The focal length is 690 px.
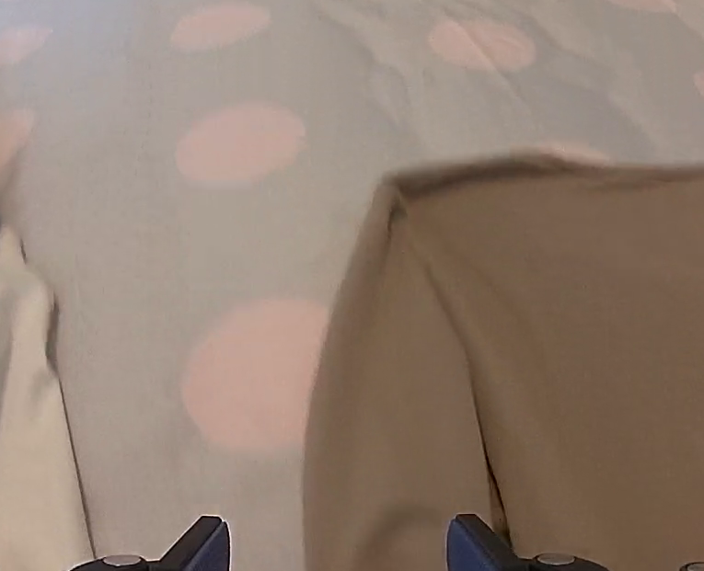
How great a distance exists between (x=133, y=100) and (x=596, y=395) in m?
0.320

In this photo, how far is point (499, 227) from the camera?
0.311 m

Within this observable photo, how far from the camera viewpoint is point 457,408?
24.9 cm

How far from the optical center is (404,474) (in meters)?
0.226

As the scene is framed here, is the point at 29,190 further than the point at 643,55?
No

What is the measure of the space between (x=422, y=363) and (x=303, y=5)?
325mm

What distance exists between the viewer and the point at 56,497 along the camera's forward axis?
231 millimetres

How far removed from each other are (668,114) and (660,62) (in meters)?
0.063

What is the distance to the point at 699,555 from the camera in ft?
0.688

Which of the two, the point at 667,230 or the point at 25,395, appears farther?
the point at 667,230

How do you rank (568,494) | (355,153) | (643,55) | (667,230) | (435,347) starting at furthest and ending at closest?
(643,55) > (355,153) > (667,230) > (435,347) > (568,494)

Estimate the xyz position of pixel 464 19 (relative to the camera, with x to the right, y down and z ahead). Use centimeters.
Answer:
(7.8, -18.8, 45.4)

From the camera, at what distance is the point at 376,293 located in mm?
278

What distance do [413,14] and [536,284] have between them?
25.8 centimetres

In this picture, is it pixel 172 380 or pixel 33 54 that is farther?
pixel 33 54

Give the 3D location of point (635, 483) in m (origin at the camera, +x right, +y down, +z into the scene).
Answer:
(0.105, 0.070, 0.230)

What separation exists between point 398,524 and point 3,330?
0.600 ft

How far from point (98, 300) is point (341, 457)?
0.144 m

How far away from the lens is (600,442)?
0.792ft

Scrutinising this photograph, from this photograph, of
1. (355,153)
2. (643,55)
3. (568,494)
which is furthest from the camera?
(643,55)

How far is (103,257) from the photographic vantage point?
0.317 metres

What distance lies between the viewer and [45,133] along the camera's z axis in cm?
39.5

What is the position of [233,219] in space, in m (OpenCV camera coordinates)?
(-0.057, -0.032, 0.327)
